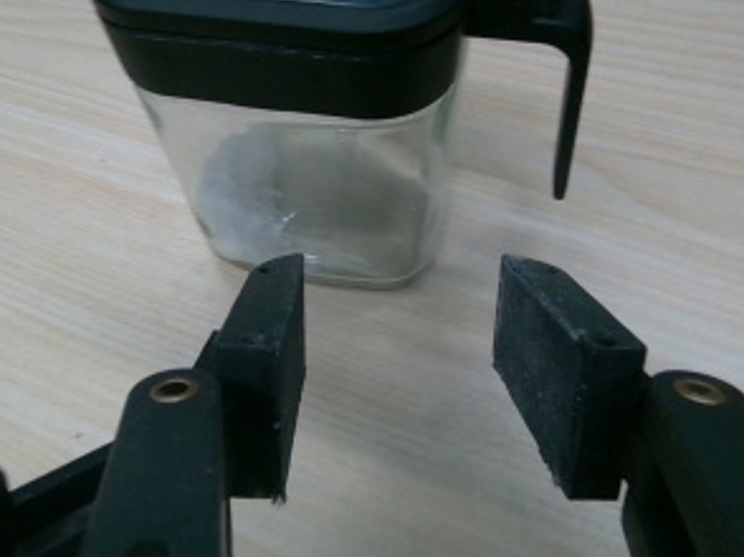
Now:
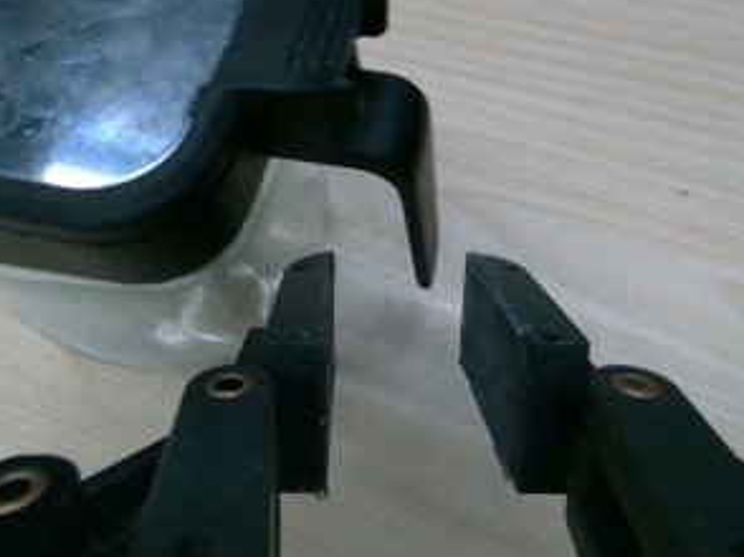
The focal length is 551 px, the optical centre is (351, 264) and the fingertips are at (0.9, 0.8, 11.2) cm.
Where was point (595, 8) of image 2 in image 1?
[671, 5]
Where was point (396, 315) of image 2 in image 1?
[516, 238]
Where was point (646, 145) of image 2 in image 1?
[733, 109]
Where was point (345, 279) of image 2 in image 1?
[467, 212]
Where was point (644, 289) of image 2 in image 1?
out of view
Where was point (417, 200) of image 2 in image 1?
[584, 77]
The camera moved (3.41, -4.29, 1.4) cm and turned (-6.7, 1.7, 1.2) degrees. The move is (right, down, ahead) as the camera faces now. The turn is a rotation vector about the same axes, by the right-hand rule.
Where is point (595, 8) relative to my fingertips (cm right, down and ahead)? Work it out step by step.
In image 1: (671, 5)
Lens distortion: small
Corrected for the turn = (671, 5) rotated by (6.7, -1.7, -1.2) degrees = (663, -80)
Disparity in y = -80 − 8 = -88 px
Pixels from centre = -80 − 264 = -344 px
Depth = (focal length × move down − pixels from centre × move ahead) ÷ disparity = (551 × (-4.29) − (-344) × 1.4) ÷ (-88) = (-2363.79 − (-481.6)) ÷ (-88) = -1882.19 ÷ (-88) = 21.4 cm
Right of the camera = (x − centre x) × depth ÷ focal length = (595 − 351) × 21.4 ÷ 551 = 9.5 cm
Down from the camera = (y − centre y) × depth ÷ focal length = (8 − 264) × 21.4 ÷ 551 = -9.9 cm
Offset = (right, down, depth) − fingertips = (9.5, -9.9, 21.4) − (0.9, 0.8, 11.2) = (8.6, -10.7, 10.2) cm
If I closed now, would that point be between the fingertips? no
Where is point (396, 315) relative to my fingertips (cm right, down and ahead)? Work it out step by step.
In image 1: (516, 238)
Lens distortion: small
Corrected for the turn = (516, 238) rotated by (6.7, -1.7, -1.2) degrees = (499, 170)
Disparity in y = 170 − 315 = -145 px
Pixels from centre = 170 − 264 = -94 px
Depth = (focal length × move down − pixels from centre × move ahead) ÷ disparity = (551 × (-4.29) − (-94) × 1.4) ÷ (-145) = (-2363.79 − (-131.6)) ÷ (-145) = -2232.19 ÷ (-145) = 15.4 cm
Right of the camera = (x − centre x) × depth ÷ focal length = (396 − 351) × 15.4 ÷ 551 = 1.3 cm
Down from the camera = (y − centre y) × depth ÷ focal length = (315 − 264) × 15.4 ÷ 551 = 1.4 cm
Offset = (right, down, depth) − fingertips = (1.3, 1.4, 15.4) − (0.9, 0.8, 11.2) = (0.4, 0.6, 4.2) cm
If I closed now, would that point be between the fingertips? no
